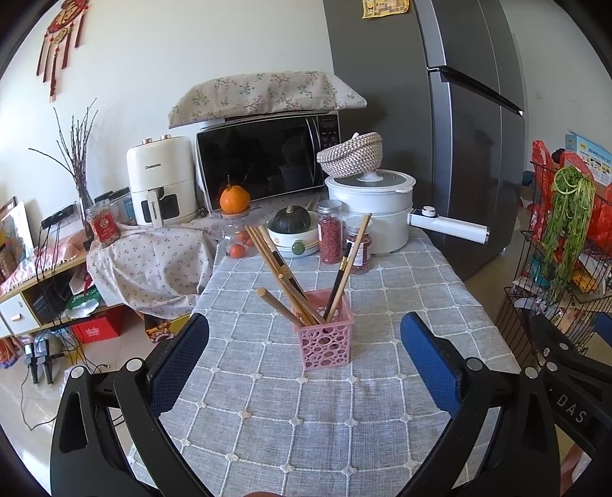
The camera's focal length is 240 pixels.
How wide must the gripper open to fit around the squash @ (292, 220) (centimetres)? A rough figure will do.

10

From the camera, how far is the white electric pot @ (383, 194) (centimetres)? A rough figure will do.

49

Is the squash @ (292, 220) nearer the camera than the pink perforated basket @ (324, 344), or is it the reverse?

pink perforated basket

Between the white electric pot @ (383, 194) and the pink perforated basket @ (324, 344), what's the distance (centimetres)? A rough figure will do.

35

